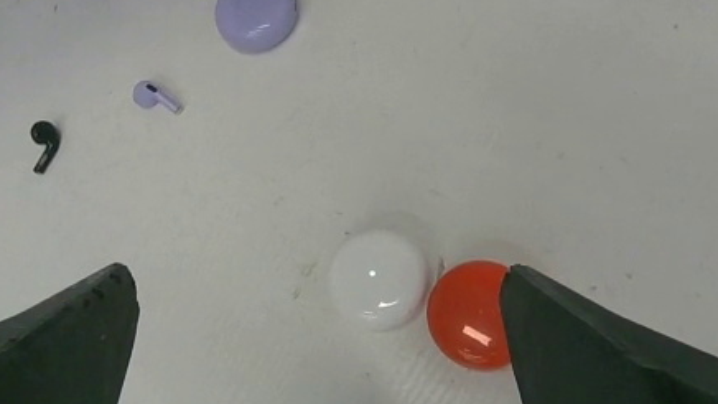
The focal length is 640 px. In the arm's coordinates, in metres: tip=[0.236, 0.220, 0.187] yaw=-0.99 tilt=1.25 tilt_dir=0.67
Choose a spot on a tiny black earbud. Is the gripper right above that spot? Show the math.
Tiny black earbud: pixel (43, 132)
Spot straight below the gripper: (416, 361)
Error right in the image ≈ -0.221 m
Error up in the image ≈ 0.143 m
Image right, in the arm's axes = (cos(yaw), sin(yaw)) = (cos(-0.99), sin(-0.99)) = (0.549, -0.836)
Image up, in the arm's axes = (-sin(yaw), cos(yaw)) = (0.836, 0.549)
Move = error right × image right + error up × image up = -0.221 × (0.549, -0.836) + 0.143 × (0.836, 0.549) = (-0.002, 0.263) m
Goal = tip + move = (0.236, 0.220) + (-0.002, 0.263) = (0.234, 0.483) m
Length of the move = √((-0.002)² + 0.263²) = 0.263 m
Lined up (within 0.02 m)? 0.263 ≥ 0.02, so no
